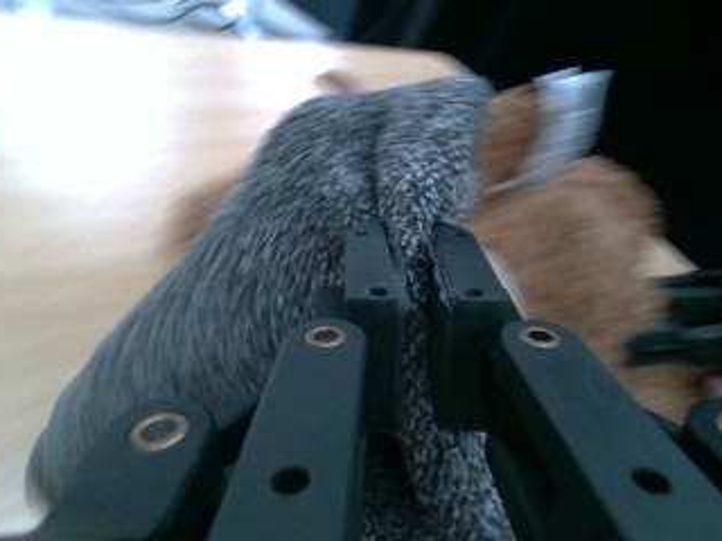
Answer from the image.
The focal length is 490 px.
(1) What's the camera depth reading for pixel (x=276, y=303)?
Solution: 10.4 centimeters
(2) camera to pixel (x=398, y=472) distance pls
Solution: 9.5 centimeters
(3) Can you tell me which is farther away, pixel (x=201, y=174) or pixel (x=48, y=176)?
Solution: Pixel (x=201, y=174)
(4) need distance pixel (x=398, y=472) to pixel (x=37, y=91)
Solution: 36.2 centimeters
(5) Length of the straight line joining pixel (x=201, y=174) and pixel (x=48, y=176)?
Solution: 8.8 centimeters
(6) I need to know which of pixel (x=382, y=501) and pixel (x=37, y=91) is farther from the camera.
Solution: Pixel (x=37, y=91)
(7) Tell me how far into the scene pixel (x=671, y=377) sits, measured from the camera.
Solution: 30.0 centimeters
